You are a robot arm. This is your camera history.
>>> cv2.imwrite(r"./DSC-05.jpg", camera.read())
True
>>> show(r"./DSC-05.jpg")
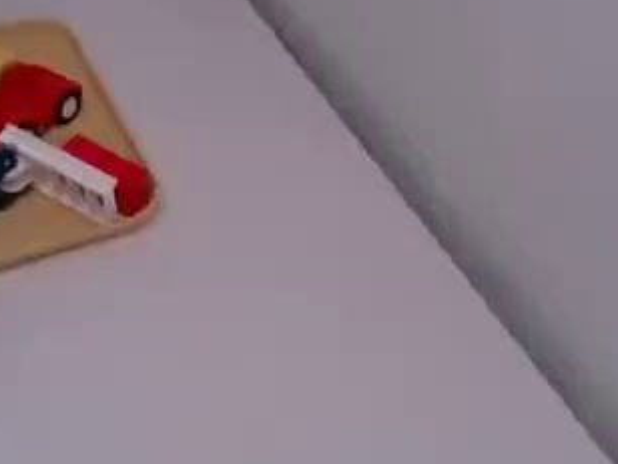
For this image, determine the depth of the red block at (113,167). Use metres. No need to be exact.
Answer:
0.53
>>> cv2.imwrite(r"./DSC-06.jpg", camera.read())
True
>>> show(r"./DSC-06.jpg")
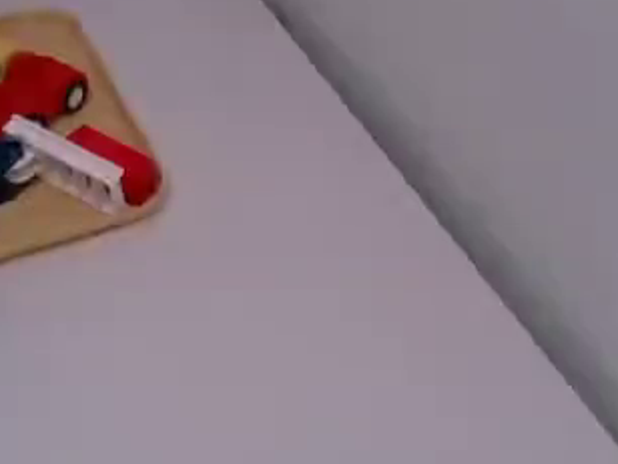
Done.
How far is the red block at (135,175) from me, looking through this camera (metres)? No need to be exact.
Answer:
0.53
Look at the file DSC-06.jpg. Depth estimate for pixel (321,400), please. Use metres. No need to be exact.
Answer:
0.46
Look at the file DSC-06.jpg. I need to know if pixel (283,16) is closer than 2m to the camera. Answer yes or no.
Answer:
yes
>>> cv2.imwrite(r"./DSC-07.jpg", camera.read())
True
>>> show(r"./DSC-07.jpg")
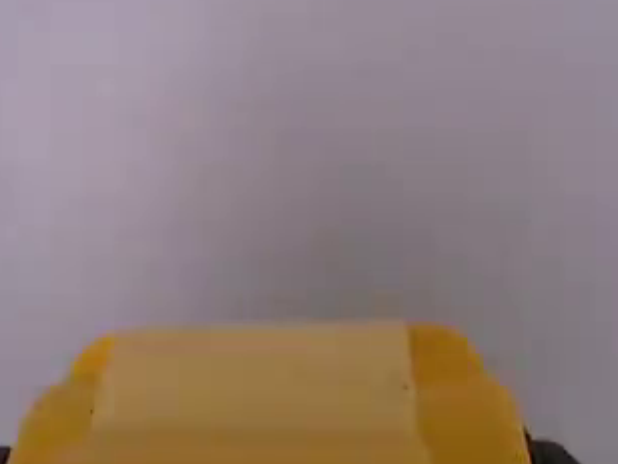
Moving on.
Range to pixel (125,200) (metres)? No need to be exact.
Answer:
0.19
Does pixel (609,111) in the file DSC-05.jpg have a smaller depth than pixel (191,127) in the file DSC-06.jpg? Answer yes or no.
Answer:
yes
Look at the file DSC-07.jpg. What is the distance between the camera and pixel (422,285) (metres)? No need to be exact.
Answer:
0.20
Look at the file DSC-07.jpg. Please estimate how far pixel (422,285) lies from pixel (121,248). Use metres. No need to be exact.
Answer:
0.07
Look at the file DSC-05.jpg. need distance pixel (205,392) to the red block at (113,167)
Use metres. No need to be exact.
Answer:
0.17
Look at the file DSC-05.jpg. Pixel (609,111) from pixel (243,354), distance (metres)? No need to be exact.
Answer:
0.25
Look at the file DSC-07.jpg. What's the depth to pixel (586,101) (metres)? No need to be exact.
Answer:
0.19
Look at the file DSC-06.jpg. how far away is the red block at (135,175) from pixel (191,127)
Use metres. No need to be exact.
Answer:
0.10
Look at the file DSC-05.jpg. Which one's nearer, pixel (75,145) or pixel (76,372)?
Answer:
pixel (76,372)
